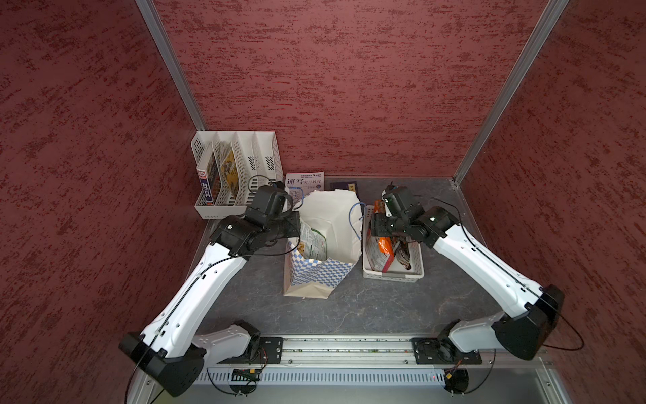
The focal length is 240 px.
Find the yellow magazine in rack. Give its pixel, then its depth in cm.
(228, 166), 100.5 cm
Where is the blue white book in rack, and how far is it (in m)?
(208, 170), 0.944 m
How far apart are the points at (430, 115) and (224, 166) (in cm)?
86.1
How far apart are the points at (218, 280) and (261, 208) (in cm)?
15.5
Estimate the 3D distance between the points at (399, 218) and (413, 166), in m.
0.677
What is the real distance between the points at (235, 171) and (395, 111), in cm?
72.1
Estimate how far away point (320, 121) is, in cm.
102.3
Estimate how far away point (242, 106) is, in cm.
97.3
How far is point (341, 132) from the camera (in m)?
1.064
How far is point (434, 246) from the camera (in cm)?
52.2
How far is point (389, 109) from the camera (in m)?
0.983
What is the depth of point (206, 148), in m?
0.997
